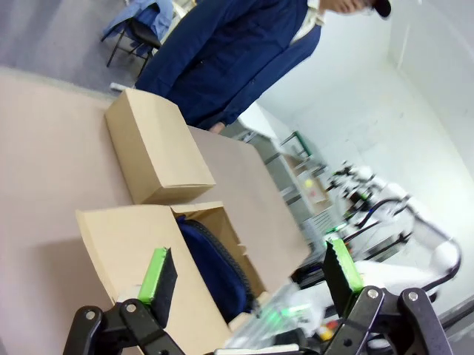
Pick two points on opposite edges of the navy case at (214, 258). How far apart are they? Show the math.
Physical size ≈ 19.1 cm
Endpoints: (195, 220), (242, 312)
Size in the image = √((242 − 195)² + (312 − 220)²) = 103 px
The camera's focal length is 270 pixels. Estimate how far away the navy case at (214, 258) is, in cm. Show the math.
Distance = focal length × physical size / size in the image = 270 × 19.1 / 103 = 50.1 cm
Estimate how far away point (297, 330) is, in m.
0.82
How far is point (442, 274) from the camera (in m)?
0.69
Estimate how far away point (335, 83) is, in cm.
331.9
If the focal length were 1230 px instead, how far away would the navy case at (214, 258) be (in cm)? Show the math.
Distance = focal length × physical size / size in the image = 1230 × 19.1 / 103 = 228.1 cm
